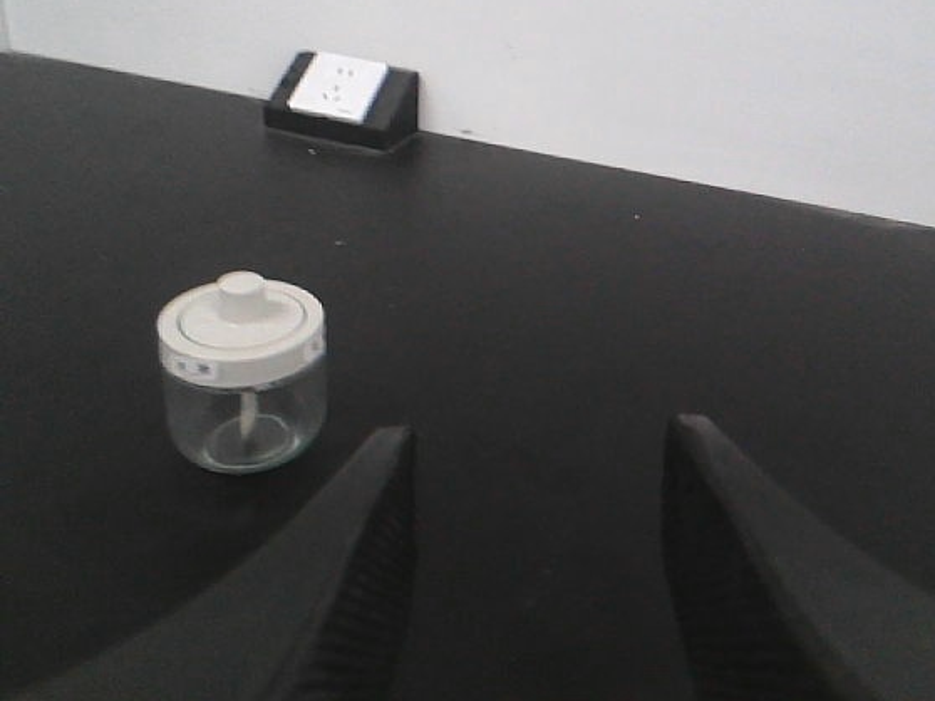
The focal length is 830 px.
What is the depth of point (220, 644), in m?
0.067
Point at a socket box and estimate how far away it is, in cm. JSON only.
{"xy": [342, 98], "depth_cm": 90.7}
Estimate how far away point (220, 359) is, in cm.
40.5
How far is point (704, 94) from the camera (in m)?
0.866
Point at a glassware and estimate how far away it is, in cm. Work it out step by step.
Position in the image: (243, 373)
Edges: (237, 272), (251, 472)
Apparent size = sqrt((251 - 237)**2 + (472 - 272)**2) = 200 px
Actual size ~ 10.7 cm
Distance from the camera = focal length * actual size / apparent size = 830 * 10.7 / 200 = 44.4 cm
